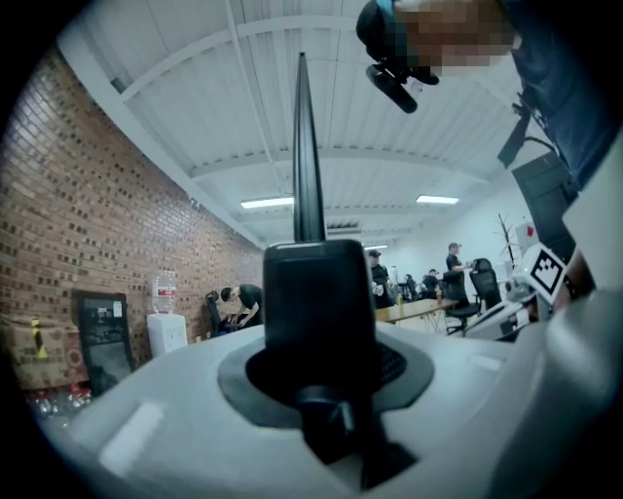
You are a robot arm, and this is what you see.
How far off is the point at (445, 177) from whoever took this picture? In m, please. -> Depth: 2.114 metres.
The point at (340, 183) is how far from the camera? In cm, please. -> The camera is 238.0 centimetres from the point at (340, 183).
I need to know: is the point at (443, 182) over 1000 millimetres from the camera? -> Yes
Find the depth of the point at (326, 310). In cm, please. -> The depth is 6.4 centimetres.
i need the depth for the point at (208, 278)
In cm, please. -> Looks like 156.1 centimetres.
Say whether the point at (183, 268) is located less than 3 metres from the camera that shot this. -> Yes
